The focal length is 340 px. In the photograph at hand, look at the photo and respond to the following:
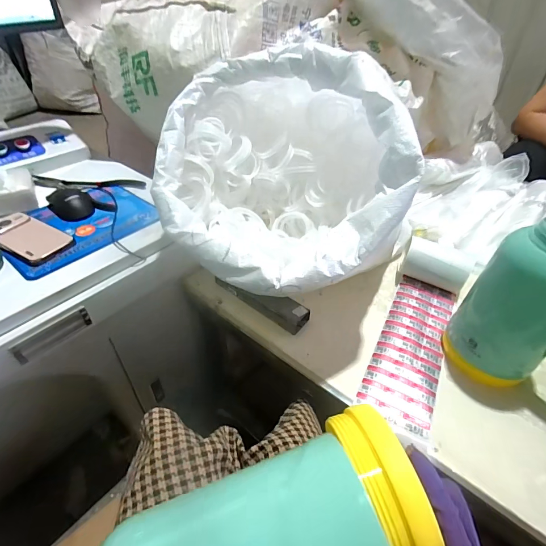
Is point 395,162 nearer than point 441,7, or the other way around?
point 395,162

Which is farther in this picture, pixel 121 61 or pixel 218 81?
pixel 121 61

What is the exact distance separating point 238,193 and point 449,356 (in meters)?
0.451

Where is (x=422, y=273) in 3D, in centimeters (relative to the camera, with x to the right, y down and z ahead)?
(28.9, 0.2, 65.6)

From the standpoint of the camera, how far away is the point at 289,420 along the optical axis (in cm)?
48.2

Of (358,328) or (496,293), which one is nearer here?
(496,293)

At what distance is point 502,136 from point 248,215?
1247mm

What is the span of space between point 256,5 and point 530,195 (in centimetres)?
76.9

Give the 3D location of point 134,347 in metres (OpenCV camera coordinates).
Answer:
(-0.278, 0.150, 0.684)

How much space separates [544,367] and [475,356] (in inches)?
5.84

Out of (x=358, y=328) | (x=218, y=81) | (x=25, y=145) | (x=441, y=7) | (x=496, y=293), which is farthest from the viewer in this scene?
(x=25, y=145)

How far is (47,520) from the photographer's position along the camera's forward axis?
91.1cm

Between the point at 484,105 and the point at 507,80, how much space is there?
6.438 feet

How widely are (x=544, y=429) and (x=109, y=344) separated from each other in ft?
2.318

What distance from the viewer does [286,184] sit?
570 millimetres

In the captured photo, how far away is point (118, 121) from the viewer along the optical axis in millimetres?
1242

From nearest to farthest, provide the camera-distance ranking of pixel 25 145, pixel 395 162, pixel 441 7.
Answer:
pixel 395 162 < pixel 441 7 < pixel 25 145

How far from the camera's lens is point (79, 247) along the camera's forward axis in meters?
0.575

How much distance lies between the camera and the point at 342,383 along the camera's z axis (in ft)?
1.719

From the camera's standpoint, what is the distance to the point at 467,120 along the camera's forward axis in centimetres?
76.3

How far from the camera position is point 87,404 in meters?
1.001

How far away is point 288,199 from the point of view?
600 mm

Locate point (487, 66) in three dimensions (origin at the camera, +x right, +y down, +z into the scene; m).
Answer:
(0.451, -0.434, 0.714)
